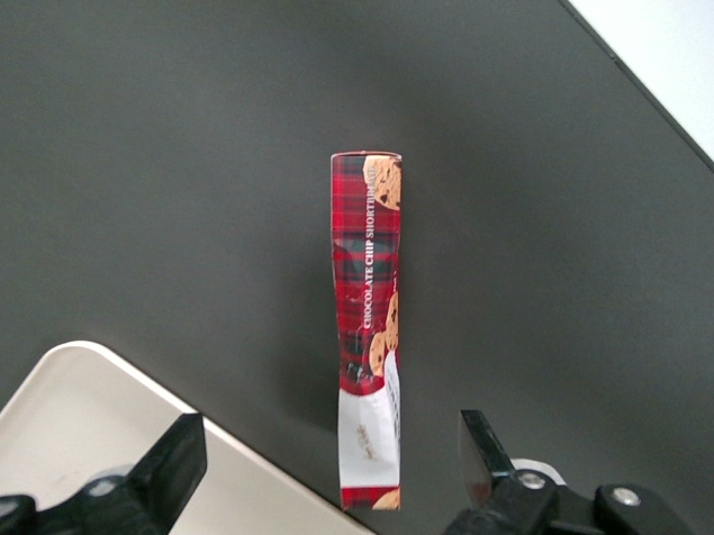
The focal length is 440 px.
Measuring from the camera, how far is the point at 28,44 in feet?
1.030

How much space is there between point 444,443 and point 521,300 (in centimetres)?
14.3

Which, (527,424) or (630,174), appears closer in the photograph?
(630,174)

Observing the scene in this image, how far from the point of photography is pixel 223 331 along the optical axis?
1.174 ft

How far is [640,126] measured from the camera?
0.334 meters

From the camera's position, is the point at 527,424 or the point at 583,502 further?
the point at 527,424

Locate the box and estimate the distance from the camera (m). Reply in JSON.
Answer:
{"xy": [367, 325], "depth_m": 0.265}

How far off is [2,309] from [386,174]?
0.327m

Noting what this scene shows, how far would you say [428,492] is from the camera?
391 mm

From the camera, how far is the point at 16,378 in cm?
36.0

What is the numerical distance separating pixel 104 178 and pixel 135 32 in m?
0.108

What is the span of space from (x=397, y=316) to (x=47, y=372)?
11.47 inches

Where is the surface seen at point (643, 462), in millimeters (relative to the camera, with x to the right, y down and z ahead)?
(261, 178, 390)

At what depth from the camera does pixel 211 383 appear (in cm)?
36.6

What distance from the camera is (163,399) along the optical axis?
36.5 cm

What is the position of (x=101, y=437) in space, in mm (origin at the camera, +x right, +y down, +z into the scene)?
(-218, 145, 369)

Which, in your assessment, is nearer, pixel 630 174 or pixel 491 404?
pixel 630 174

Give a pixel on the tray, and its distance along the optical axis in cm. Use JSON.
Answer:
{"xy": [88, 425], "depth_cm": 36.7}

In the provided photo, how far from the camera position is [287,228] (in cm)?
34.3
